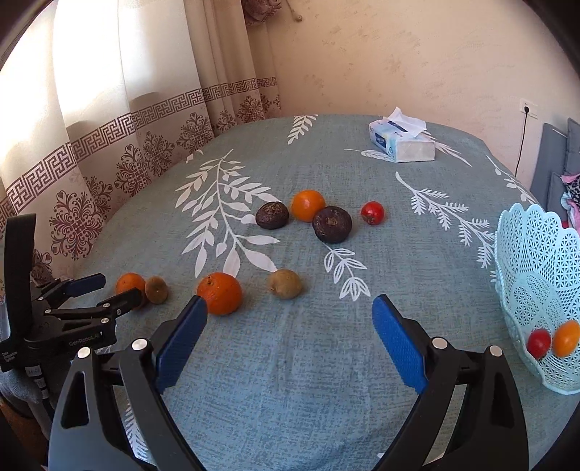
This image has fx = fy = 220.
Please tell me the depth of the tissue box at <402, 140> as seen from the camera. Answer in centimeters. 31.8 cm.
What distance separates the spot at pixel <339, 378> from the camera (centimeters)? 13.0 cm.
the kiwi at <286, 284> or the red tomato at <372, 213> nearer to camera The kiwi.
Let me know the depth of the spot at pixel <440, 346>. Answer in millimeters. 63 mm.
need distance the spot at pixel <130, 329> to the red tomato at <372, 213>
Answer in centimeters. 29.1 cm.
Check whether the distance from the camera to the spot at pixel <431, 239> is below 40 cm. Yes.
